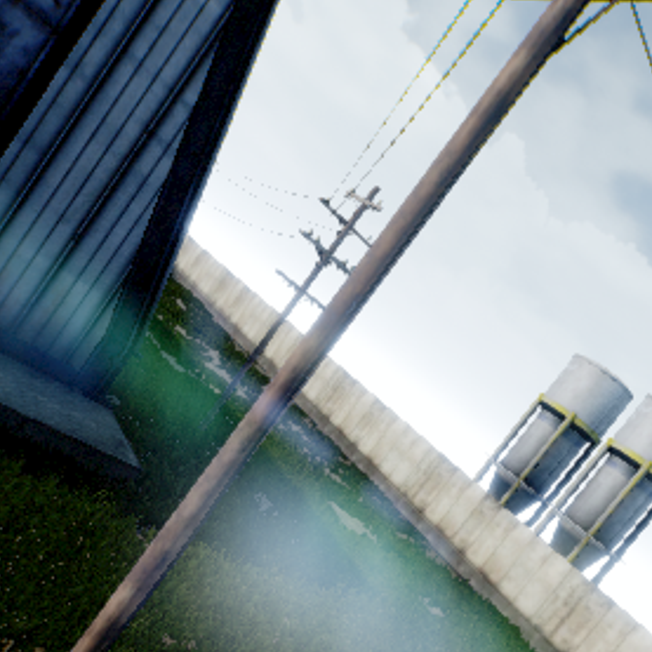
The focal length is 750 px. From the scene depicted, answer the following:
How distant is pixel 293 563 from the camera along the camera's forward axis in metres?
18.2

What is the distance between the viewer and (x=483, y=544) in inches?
1271

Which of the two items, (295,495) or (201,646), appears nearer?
(201,646)

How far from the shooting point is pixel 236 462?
5.44 m

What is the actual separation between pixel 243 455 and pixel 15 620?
603 cm

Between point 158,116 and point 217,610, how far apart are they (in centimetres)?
1053

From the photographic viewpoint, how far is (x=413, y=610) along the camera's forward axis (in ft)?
67.8

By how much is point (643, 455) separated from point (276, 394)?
3482 cm

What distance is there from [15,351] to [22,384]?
173 cm

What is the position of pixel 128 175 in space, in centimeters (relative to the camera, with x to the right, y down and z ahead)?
(-419, -302, 1779)

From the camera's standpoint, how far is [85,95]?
17016 millimetres

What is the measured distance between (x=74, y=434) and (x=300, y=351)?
37.4 feet

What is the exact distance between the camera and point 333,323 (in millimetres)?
5433

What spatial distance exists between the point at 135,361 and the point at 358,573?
1115cm

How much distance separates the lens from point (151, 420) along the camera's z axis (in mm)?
23149

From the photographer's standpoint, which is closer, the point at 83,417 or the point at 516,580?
the point at 83,417

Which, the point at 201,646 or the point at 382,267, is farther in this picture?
the point at 201,646

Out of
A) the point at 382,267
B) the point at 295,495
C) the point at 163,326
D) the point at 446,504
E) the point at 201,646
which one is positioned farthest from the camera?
the point at 163,326

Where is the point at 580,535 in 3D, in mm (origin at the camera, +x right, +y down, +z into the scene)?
(12989, 10679, 36174)

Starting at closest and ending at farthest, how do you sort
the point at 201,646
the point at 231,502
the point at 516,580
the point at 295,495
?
the point at 201,646 → the point at 231,502 → the point at 295,495 → the point at 516,580

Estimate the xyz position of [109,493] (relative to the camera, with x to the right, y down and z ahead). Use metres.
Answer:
(-4.25, 3.38, 14.93)

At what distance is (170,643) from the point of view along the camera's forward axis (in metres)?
11.1

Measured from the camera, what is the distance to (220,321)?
61.8 metres
